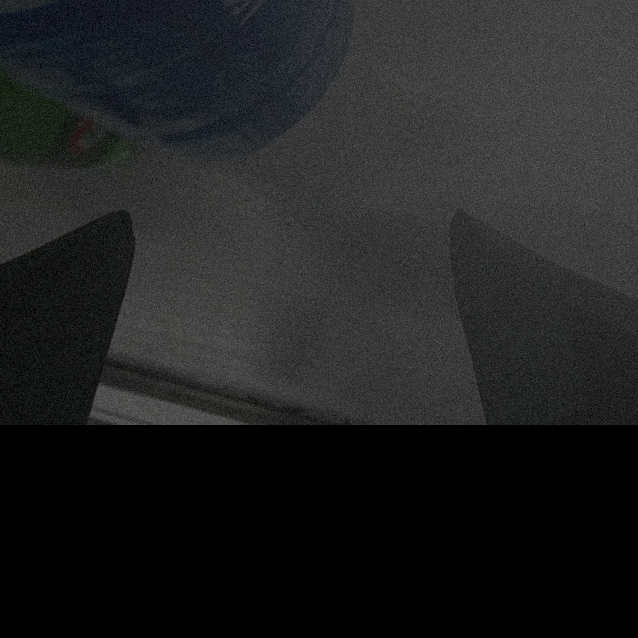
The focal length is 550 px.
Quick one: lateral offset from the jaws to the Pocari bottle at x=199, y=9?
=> 0.4 in left
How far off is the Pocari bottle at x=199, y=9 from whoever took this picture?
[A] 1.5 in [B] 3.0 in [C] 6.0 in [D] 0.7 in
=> B
